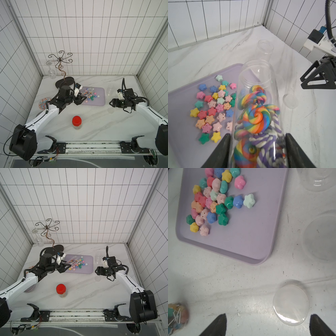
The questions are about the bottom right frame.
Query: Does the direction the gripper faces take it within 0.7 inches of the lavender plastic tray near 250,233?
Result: no
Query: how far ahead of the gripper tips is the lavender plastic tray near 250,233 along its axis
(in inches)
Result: 6 inches
